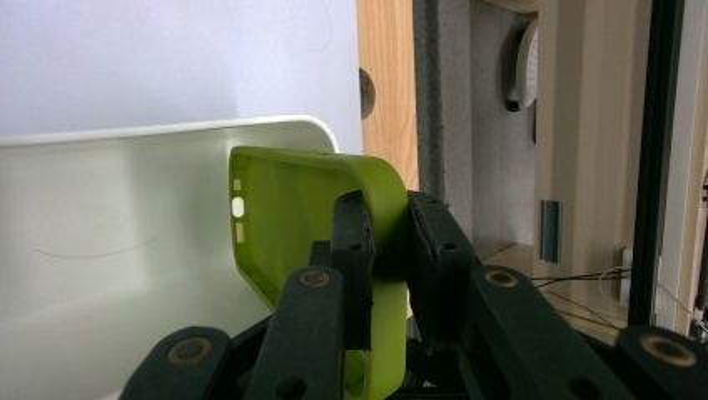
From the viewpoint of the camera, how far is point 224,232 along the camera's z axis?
244mm

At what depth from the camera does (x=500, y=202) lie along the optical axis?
1.763m

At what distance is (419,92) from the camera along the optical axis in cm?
131.8

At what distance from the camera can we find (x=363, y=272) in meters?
0.077

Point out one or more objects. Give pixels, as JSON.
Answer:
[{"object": "green phone case", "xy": [293, 210]}]

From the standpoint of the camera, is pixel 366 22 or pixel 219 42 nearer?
pixel 219 42

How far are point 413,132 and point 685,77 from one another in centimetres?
93.0

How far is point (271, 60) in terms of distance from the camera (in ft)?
0.840

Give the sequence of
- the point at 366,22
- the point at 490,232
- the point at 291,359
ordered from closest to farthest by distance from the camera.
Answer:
the point at 291,359, the point at 366,22, the point at 490,232

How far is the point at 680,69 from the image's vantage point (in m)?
0.891

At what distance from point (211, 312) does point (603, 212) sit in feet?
3.995

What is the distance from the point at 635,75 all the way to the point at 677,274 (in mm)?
548

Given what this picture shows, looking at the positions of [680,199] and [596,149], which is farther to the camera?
[596,149]

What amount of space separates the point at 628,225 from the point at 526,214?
0.924 m

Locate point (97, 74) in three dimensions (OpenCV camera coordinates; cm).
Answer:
(-13.6, -6.8, 19.1)

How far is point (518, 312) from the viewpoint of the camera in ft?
0.201

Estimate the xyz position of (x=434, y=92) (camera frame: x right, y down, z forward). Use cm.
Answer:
(31.4, -41.1, 137.2)

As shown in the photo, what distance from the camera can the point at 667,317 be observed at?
0.977 m
